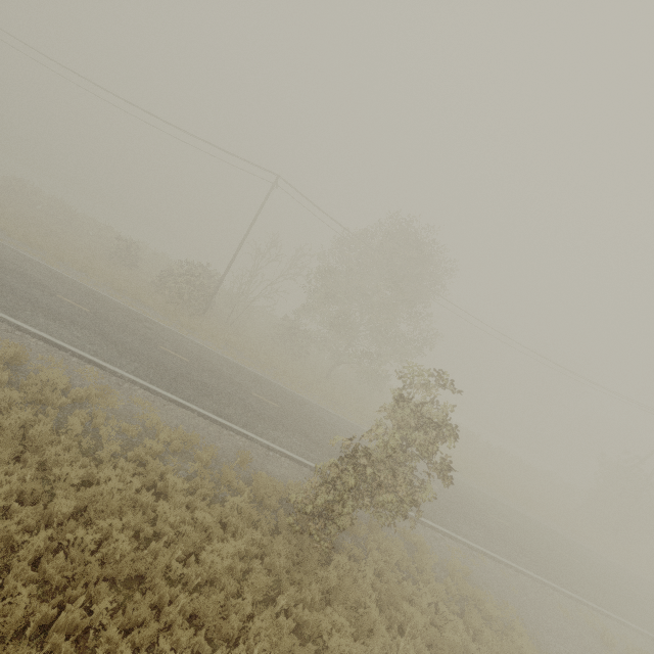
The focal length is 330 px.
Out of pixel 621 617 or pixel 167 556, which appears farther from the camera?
pixel 621 617

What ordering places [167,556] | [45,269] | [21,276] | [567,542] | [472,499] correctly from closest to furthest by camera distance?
1. [167,556]
2. [21,276]
3. [45,269]
4. [472,499]
5. [567,542]

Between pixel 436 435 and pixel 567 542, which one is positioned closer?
pixel 436 435

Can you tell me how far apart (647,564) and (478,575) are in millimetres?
26518

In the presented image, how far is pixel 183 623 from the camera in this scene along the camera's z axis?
604cm

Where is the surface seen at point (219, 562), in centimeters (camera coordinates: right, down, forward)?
(-235, 514, 714)

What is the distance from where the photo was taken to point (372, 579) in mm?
9180

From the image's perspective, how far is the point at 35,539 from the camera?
570 centimetres

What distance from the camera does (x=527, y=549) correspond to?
55.7 feet

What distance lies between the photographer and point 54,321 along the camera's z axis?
42.4 feet

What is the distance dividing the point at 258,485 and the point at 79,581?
490 cm

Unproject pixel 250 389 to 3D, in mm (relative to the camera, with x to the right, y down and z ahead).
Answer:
(-3921, 3237, 16844)

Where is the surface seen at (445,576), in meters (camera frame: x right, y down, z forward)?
(4.17, 8.83, 11.56)

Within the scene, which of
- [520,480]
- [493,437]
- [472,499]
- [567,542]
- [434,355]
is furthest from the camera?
[434,355]

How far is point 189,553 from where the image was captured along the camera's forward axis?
24.8 feet

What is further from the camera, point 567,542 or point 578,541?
point 578,541

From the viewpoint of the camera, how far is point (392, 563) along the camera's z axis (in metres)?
10.3

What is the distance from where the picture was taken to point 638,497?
93.7 feet

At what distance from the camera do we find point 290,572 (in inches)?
317

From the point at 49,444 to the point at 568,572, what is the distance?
2354 cm
